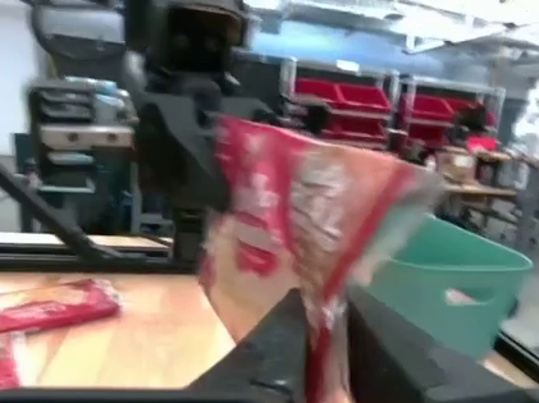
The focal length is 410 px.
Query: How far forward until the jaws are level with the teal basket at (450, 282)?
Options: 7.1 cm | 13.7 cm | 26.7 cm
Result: 26.7 cm
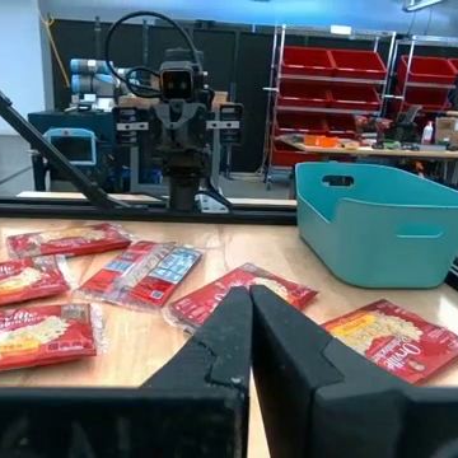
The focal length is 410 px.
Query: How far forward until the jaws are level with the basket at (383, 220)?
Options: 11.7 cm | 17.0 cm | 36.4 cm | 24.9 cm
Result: 36.4 cm
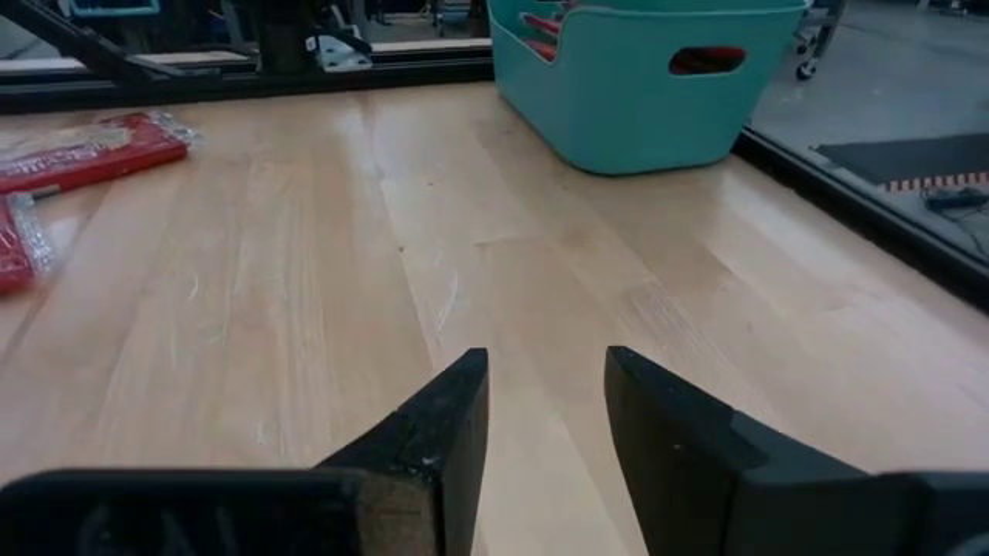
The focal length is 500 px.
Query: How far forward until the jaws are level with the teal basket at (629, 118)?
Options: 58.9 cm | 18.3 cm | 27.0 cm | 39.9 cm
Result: 27.0 cm
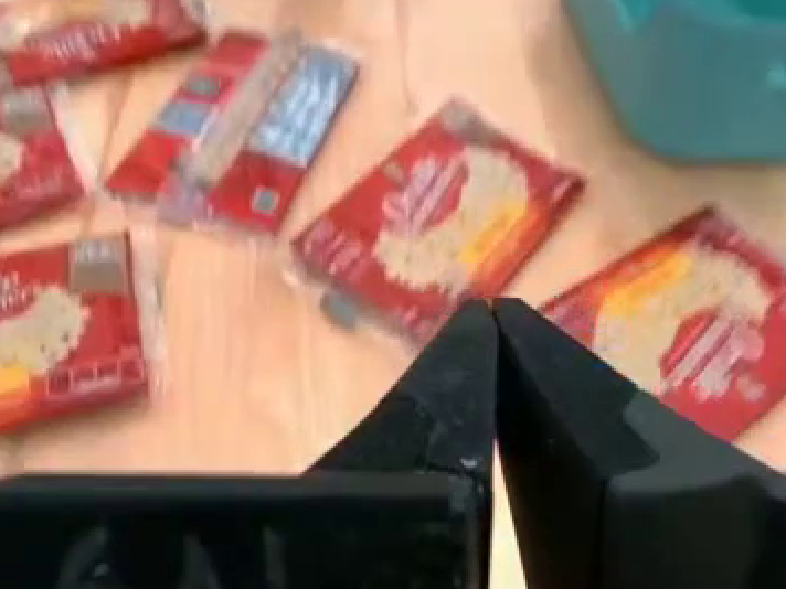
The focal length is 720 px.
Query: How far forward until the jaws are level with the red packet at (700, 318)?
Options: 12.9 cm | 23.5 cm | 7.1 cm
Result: 23.5 cm
